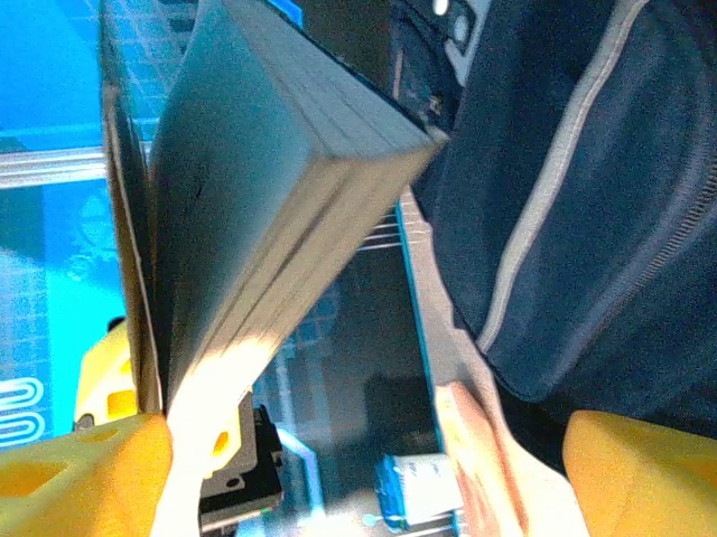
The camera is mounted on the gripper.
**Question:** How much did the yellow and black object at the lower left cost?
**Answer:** I can't tell its price from what I see.

**Question:** Point 231,516 and point 655,208: which of them is farther from the lens? Return JSON.
**Answer:** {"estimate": "point 231,516"}

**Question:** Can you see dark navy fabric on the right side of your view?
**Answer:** Yes, there is.

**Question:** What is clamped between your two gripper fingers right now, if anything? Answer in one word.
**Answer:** Nothing

**Question:** what depth is the spot near 583,201 at
(Unit: inches) Return JSON.
**Answer:** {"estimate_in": 6.9}

**Question:** How much distance lies between point 652,317 and the spot near 583,201, point to point? (Unit: inches) Return JSON.
**Answer:** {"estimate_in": 2.0}

